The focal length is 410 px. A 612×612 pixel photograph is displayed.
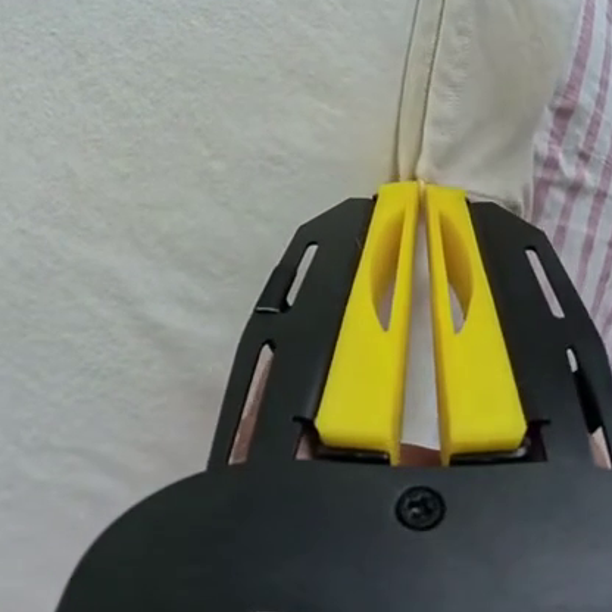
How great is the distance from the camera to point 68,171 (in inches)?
5.47

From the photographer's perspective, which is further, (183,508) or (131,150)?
(131,150)

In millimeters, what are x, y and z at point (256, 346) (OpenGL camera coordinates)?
(-10, -8, -86)

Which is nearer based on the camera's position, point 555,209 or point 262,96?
point 262,96

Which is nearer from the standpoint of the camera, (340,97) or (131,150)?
(131,150)

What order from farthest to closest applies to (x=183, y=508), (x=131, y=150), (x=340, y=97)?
(x=340, y=97)
(x=131, y=150)
(x=183, y=508)

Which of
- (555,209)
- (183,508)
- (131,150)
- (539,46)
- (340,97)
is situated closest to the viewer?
(183,508)

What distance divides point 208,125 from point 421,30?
0.372ft

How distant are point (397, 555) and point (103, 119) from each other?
156 mm

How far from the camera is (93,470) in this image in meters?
0.18

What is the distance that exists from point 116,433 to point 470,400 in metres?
0.16

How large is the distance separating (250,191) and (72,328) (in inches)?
3.62

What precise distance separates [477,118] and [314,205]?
102mm

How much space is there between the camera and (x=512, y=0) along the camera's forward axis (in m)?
0.17

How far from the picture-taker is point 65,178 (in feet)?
0.46

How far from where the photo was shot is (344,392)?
7.5 centimetres

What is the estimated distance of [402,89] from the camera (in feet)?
0.57

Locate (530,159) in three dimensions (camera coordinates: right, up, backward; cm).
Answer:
(13.0, 8.2, -20.7)

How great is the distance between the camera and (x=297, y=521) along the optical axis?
0.185 ft

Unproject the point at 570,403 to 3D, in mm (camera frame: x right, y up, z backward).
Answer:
(44, -20, -63)

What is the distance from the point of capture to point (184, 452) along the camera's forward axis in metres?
0.19

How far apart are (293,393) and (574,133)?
0.912 feet

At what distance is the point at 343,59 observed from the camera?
15.9 centimetres
